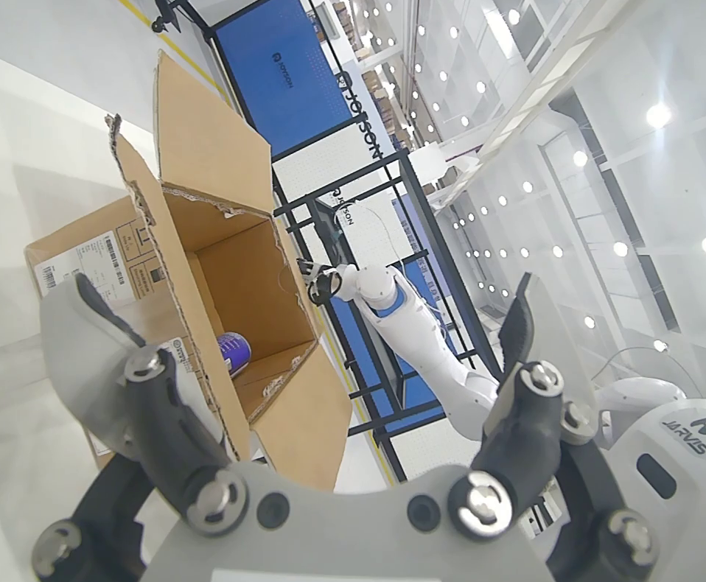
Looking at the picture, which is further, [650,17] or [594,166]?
[594,166]

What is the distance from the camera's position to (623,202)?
176.43 inches

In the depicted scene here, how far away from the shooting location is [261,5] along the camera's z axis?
315.3 centimetres

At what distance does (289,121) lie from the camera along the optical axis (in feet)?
10.715

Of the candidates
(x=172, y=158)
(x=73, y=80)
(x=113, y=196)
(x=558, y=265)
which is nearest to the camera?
(x=172, y=158)

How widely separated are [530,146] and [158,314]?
616.5cm

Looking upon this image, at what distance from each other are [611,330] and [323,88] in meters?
5.218

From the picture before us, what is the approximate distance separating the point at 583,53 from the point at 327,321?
14.341 ft

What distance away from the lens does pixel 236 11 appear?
3.182 m

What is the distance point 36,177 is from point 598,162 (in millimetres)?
5677

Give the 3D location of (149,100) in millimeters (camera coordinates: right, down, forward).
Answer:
(-1187, -1103, 1915)

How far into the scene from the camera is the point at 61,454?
0.299 metres

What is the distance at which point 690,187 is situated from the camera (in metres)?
3.604

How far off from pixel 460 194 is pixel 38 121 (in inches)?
250.73

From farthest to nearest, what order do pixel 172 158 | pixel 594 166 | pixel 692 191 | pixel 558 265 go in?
pixel 558 265 → pixel 594 166 → pixel 692 191 → pixel 172 158

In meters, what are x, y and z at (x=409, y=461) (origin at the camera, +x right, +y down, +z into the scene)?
(0.526, 1.590, 3.398)

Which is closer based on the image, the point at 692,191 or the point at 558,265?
the point at 692,191

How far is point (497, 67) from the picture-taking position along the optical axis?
14.845ft

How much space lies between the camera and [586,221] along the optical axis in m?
4.882

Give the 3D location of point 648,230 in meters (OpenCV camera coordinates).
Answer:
(3.832, -0.767, 4.401)

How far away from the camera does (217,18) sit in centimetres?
318.4

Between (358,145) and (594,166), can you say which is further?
(594,166)

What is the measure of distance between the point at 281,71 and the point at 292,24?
0.461 metres
